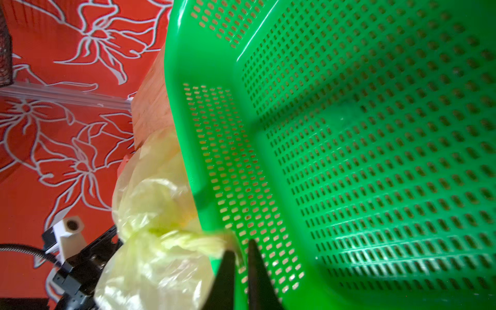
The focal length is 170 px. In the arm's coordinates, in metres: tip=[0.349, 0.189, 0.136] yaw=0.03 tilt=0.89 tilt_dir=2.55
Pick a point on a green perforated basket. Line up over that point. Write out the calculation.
Green perforated basket: at (333, 108)
Going straight down, the gripper lands at: (325, 205)
Gap right in the picture ≈ 0.008 m
Gap up in the picture ≈ 0.092 m
Picture right, in the arm's axes = (cos(yaw), sin(yaw)) = (cos(0.03), sin(0.03)) = (1.000, 0.030)
Picture up, in the arm's axes = (-sin(yaw), cos(yaw)) = (-0.030, 1.000)
Move = gap right × picture right + gap up × picture up = 0.008 × (1.000, 0.030) + 0.092 × (-0.030, 1.000) = (0.005, 0.092) m
Goal = tip + move = (0.349, 0.189) + (0.005, 0.092) = (0.354, 0.281) m
Length of the move = √(0.005² + 0.092²) = 0.092 m
Lined up already (within 0.02 m)? 0.092 ≥ 0.02, so no
